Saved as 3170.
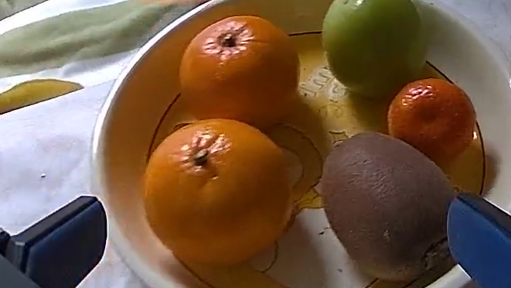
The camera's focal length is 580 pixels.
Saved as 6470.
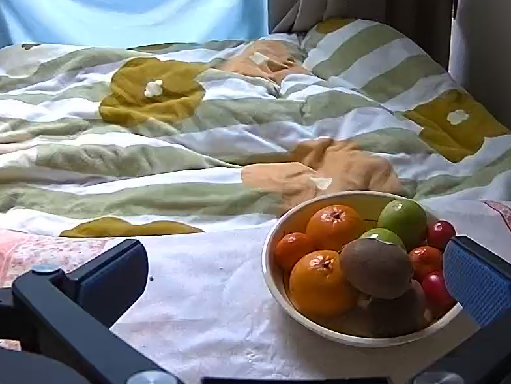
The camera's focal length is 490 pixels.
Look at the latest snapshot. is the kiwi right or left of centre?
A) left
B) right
B

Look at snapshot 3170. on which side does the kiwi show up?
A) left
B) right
B

